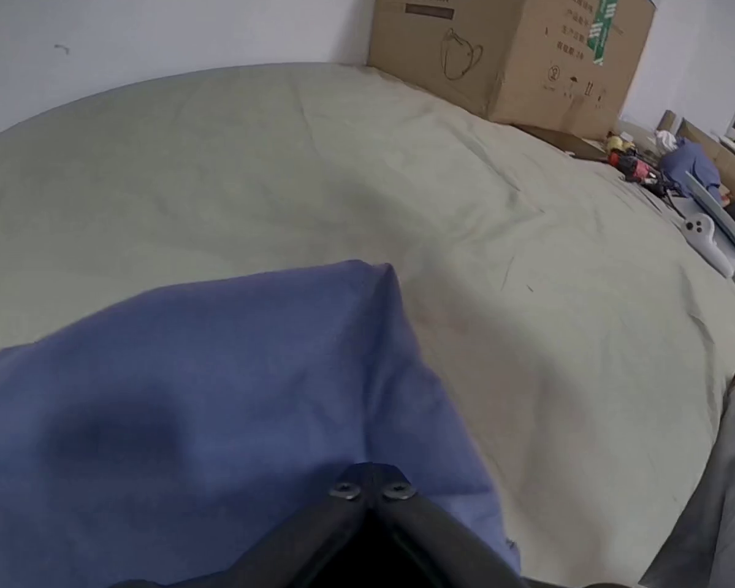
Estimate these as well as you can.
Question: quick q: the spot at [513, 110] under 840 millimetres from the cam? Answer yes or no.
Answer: Yes

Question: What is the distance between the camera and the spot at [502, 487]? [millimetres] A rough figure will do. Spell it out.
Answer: One hundred forty-one millimetres

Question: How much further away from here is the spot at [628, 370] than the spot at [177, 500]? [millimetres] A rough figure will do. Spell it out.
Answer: Ninety-three millimetres

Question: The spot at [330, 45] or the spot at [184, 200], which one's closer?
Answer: The spot at [184, 200]

